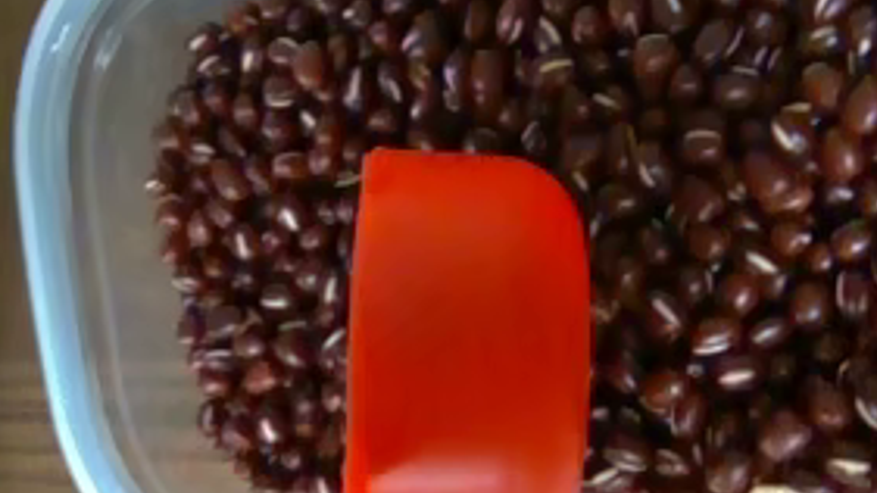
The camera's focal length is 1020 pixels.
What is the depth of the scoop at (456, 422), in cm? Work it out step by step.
Physical size ≈ 2.8 cm
Edges: (349, 416), (586, 430)
Size in pixels = √((586 - 349)² + (430 - 416)²) = 237 px
Distance = focal length · physical size / size in pixels = 1020 · 2.8 / 237 = 12.1 cm
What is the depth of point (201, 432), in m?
0.19
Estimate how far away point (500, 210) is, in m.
0.12
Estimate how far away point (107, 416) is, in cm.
18.2
